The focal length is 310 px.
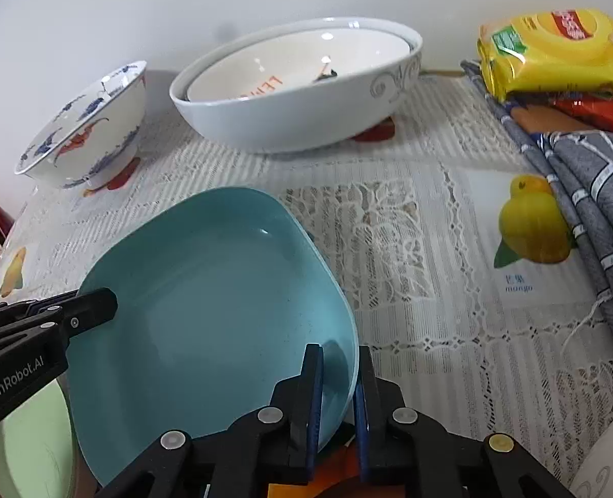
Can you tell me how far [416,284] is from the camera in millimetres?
146

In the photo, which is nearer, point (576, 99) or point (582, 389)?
point (582, 389)

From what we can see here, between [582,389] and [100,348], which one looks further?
[100,348]

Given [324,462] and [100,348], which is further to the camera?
[100,348]

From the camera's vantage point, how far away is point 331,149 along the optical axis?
8.51 inches

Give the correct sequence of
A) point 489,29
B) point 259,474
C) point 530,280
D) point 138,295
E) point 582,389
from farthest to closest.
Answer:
point 489,29 → point 138,295 → point 530,280 → point 582,389 → point 259,474

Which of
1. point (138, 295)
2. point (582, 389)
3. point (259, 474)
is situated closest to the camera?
point (259, 474)

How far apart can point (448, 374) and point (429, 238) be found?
0.073m

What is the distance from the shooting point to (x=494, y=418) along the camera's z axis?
0.101 m

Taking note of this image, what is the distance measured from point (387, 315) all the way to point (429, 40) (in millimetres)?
313

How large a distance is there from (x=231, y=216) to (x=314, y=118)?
72 millimetres

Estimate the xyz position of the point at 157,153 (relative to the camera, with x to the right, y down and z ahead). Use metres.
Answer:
(-0.152, -0.098, 0.281)

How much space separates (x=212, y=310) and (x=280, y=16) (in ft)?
0.997

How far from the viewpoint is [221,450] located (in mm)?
60

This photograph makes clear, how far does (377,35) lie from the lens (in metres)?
0.231

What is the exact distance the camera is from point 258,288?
158mm

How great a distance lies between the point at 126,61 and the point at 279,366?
397mm

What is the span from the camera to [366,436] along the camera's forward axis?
0.224 feet

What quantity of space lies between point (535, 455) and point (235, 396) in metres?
0.142

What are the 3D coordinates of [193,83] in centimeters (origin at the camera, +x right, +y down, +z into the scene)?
(-9.8, -14.1, 22.7)

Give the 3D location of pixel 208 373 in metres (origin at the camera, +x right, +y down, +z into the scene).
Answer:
(-0.051, 0.062, 0.146)

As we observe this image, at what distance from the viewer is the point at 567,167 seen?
0.133 meters

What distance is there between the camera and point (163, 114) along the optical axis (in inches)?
13.49
